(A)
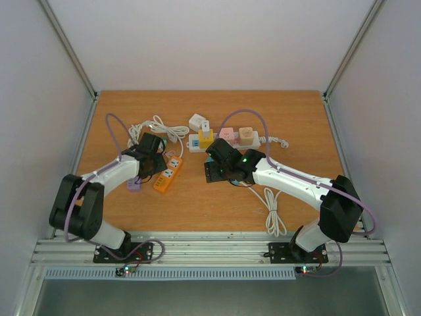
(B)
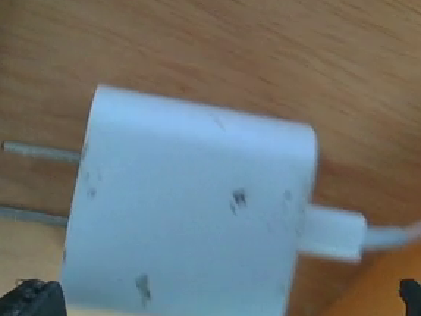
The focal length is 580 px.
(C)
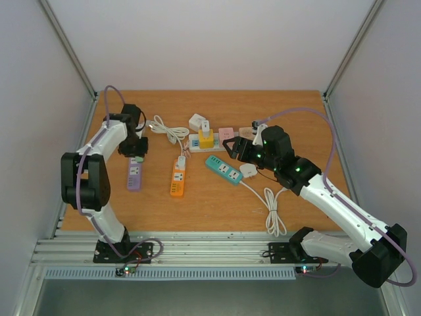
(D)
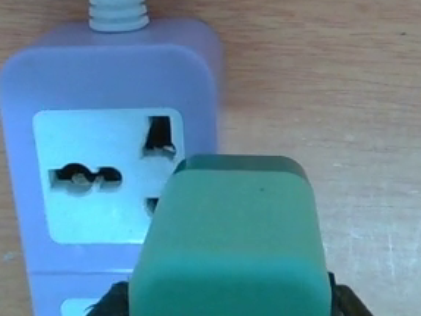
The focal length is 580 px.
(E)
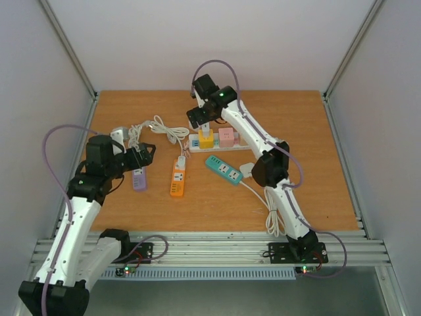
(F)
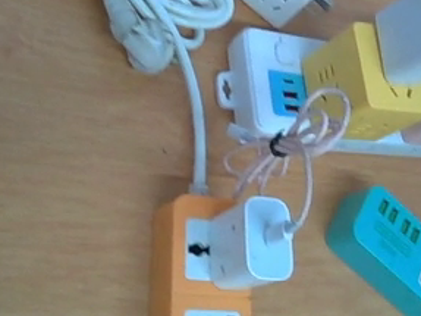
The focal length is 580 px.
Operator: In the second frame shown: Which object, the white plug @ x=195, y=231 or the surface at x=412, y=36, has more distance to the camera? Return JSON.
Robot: {"result": "surface at x=412, y=36"}
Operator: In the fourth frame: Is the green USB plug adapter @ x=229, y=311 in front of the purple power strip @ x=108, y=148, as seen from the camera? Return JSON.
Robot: {"result": true}
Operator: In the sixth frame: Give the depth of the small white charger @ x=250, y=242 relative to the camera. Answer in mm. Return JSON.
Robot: {"result_mm": 292}
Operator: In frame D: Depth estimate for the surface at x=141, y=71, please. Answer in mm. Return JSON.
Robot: {"result_mm": 123}
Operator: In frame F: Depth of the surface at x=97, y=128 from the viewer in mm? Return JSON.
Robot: {"result_mm": 354}
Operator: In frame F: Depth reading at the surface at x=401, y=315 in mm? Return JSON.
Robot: {"result_mm": 412}
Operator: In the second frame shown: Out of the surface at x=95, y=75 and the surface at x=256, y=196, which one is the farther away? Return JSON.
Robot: {"result": "surface at x=95, y=75"}
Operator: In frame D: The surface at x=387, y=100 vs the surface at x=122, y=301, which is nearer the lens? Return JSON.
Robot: {"result": "surface at x=122, y=301"}
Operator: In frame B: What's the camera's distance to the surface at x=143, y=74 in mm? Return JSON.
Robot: {"result_mm": 126}
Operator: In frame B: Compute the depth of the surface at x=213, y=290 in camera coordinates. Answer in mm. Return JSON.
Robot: {"result_mm": 107}
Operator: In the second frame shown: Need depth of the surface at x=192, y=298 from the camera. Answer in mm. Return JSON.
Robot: {"result_mm": 107}
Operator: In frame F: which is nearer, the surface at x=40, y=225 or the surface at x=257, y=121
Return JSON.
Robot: {"result": "surface at x=40, y=225"}
